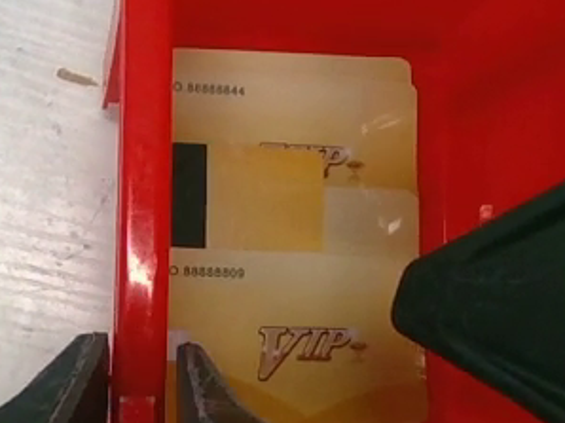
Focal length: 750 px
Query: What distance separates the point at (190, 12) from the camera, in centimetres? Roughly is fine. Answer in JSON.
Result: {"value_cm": 21}
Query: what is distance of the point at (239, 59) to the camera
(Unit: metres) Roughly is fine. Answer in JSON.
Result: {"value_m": 0.23}
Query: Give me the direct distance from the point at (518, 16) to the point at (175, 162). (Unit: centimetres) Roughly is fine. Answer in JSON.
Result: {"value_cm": 10}
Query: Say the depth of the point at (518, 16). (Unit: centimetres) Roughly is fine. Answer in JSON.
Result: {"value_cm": 21}
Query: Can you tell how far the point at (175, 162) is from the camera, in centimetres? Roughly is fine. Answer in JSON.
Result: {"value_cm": 22}
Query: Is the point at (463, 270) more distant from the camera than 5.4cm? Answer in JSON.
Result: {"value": true}
